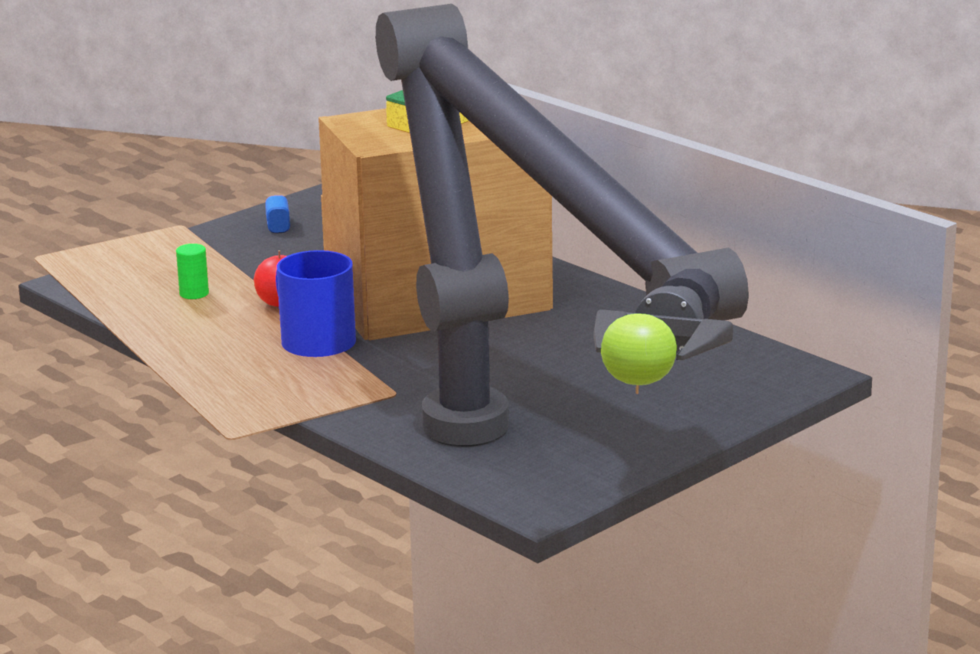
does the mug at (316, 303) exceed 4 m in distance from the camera no
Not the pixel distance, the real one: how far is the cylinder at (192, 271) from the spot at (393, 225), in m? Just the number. 0.30
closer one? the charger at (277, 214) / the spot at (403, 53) spot at (403, 53)
